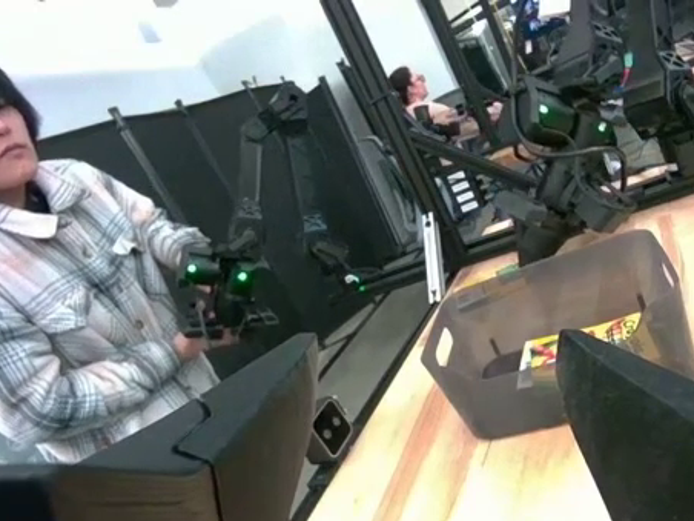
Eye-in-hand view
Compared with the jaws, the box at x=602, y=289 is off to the right.
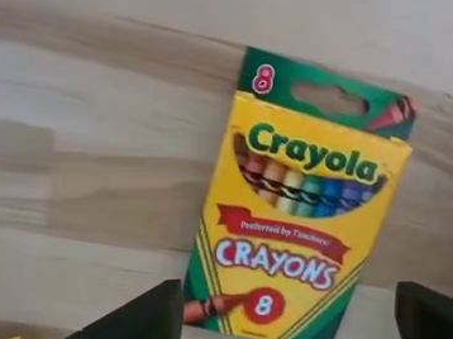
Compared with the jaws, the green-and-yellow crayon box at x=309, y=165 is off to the right.
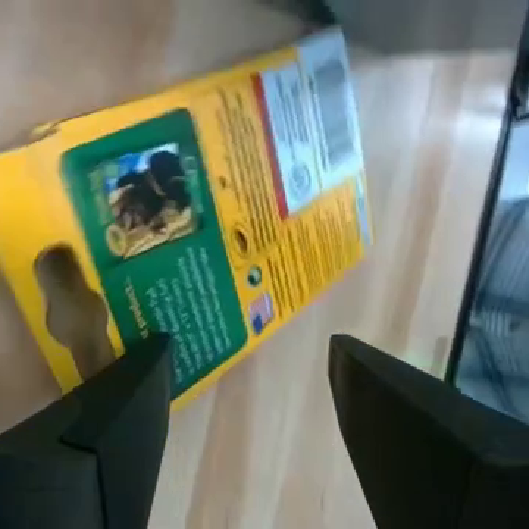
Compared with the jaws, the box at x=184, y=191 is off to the left.
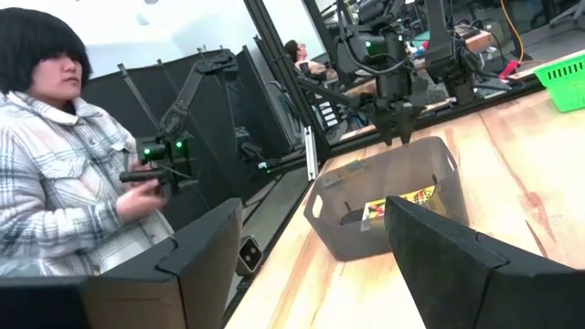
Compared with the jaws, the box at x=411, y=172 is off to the right.
